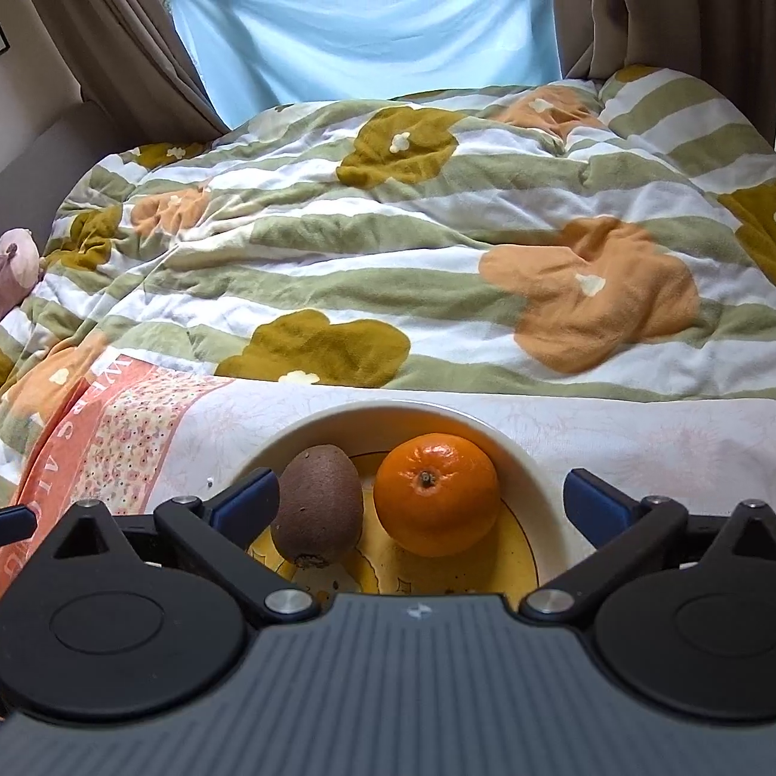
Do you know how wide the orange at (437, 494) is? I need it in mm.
roughly 58 mm
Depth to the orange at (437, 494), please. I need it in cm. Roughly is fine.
roughly 19 cm
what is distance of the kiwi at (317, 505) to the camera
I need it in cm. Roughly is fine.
roughly 21 cm
